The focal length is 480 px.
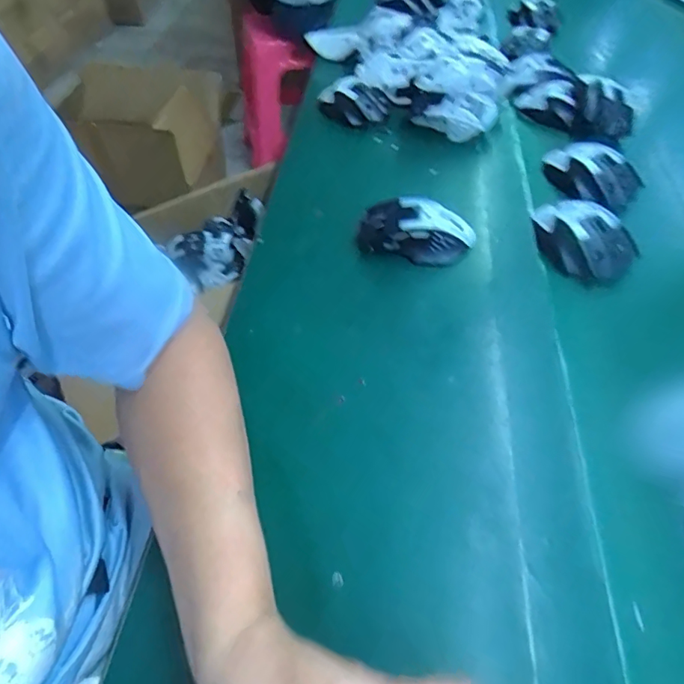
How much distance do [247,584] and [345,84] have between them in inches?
26.14

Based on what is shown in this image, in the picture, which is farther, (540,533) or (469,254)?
(469,254)

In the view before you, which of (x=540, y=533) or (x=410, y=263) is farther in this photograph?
(x=410, y=263)

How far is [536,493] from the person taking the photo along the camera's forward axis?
1.133 feet

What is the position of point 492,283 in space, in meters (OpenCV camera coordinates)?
(0.148, -0.058, 0.477)

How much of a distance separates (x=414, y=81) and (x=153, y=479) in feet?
1.971

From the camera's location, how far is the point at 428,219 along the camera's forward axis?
0.482 meters

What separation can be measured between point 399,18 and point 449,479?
29.91 inches

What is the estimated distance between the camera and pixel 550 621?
29.5 cm

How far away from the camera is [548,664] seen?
0.283 m

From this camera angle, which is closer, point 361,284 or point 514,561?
point 514,561

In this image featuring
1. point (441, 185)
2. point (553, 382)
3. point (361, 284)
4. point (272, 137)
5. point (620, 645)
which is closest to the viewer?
point (620, 645)

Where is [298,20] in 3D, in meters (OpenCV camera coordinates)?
(-0.129, -0.947, 1.421)

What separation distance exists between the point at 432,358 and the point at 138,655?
29.5cm

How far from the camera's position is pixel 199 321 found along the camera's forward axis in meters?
0.352

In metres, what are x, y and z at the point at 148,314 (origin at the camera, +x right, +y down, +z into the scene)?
(-0.124, -0.017, 0.308)

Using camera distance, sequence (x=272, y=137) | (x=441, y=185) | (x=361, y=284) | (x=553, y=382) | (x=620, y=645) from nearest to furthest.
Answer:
(x=620, y=645) < (x=553, y=382) < (x=361, y=284) < (x=441, y=185) < (x=272, y=137)

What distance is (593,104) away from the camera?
668 millimetres

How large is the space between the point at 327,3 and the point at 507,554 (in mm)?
1497

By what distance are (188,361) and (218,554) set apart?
0.128 metres

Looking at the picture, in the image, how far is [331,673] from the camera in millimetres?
210

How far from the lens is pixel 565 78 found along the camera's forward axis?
70.2 cm

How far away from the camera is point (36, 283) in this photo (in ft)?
0.802
